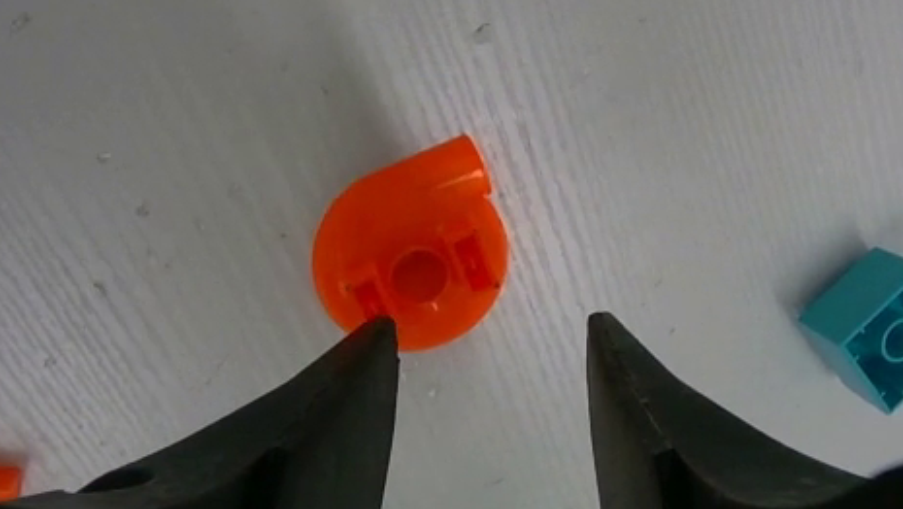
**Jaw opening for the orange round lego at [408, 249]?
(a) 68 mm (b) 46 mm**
b

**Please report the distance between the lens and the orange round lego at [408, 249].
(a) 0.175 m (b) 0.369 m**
a

